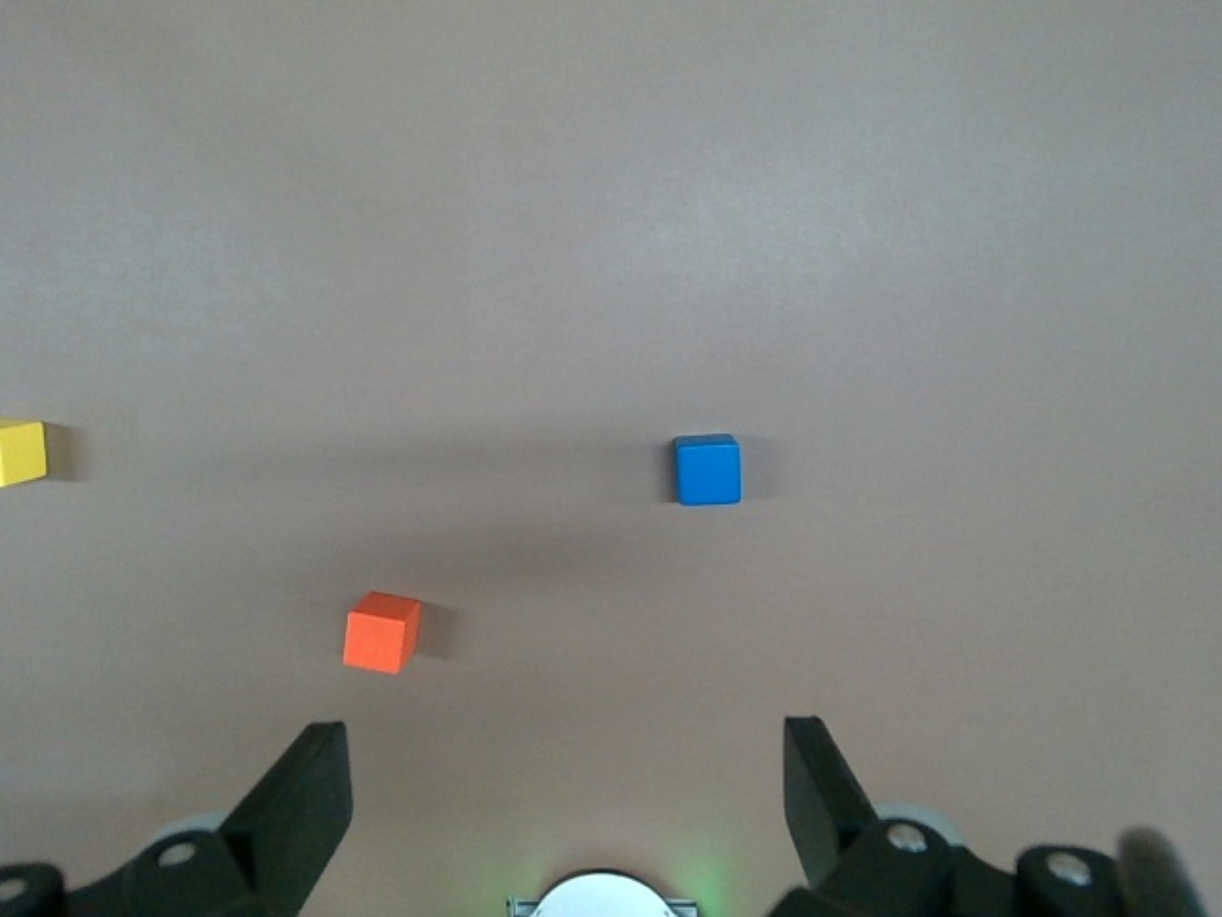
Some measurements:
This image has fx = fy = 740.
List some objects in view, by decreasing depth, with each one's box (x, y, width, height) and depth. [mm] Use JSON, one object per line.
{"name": "yellow cube", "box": [0, 418, 48, 69], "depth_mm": 635}
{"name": "orange cube", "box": [344, 592, 78, 82], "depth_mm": 627}
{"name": "blue cube", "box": [674, 434, 69, 72], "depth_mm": 588}

